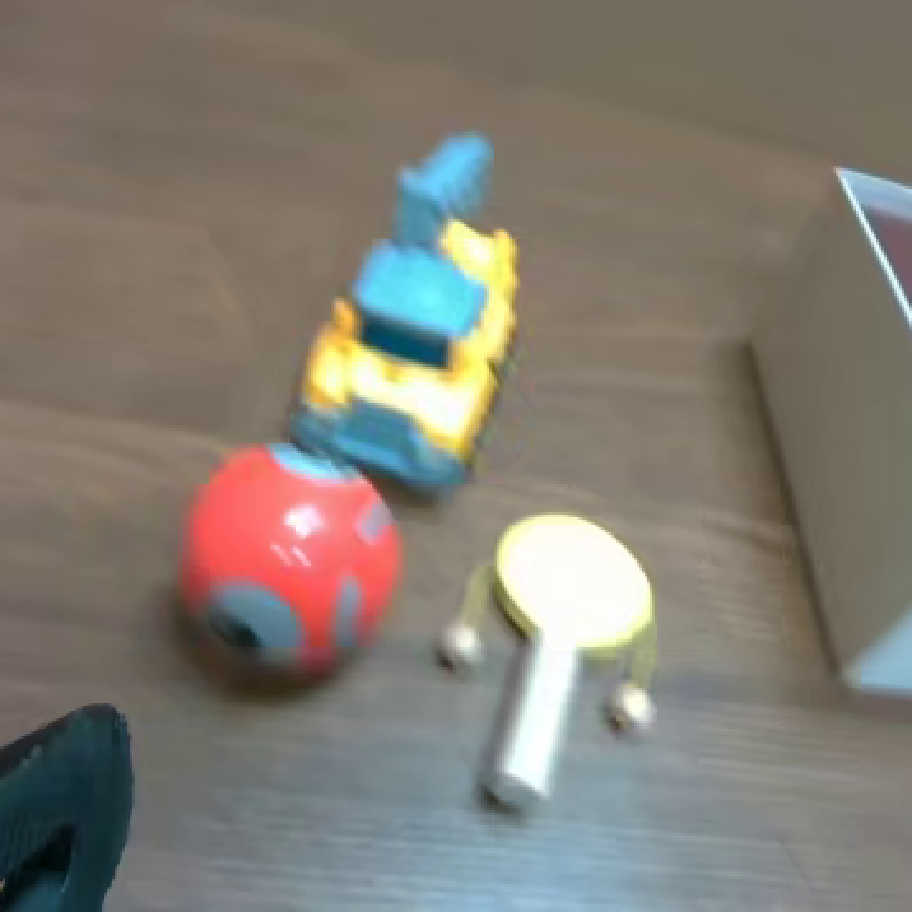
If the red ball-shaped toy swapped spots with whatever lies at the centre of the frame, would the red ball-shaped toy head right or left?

Right

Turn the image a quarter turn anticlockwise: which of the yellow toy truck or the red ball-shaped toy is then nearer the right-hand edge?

The red ball-shaped toy

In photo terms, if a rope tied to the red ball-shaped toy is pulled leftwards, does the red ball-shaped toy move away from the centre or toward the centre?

Away from the centre

